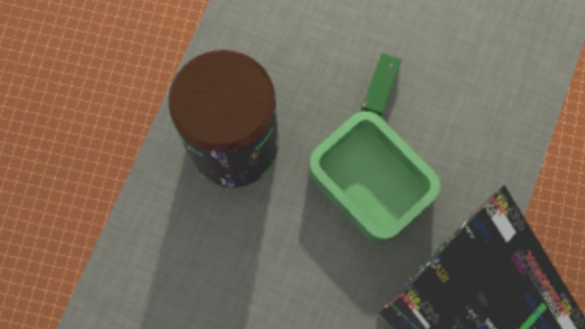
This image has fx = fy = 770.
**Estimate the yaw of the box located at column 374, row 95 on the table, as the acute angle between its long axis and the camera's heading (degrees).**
about 21 degrees

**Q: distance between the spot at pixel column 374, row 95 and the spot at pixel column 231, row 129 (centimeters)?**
about 15.7 centimetres

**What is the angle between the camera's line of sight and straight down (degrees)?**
about 16 degrees

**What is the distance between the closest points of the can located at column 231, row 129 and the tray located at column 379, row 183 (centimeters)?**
about 2.8 centimetres

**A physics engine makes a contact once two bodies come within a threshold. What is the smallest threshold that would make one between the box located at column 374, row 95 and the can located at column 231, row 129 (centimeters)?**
about 7.1 centimetres

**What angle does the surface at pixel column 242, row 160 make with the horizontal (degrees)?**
about 90 degrees

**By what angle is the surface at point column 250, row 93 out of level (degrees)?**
about 0 degrees

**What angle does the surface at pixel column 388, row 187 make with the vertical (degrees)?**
about 90 degrees

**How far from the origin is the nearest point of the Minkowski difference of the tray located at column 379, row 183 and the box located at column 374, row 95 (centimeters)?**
about 0.6 centimetres

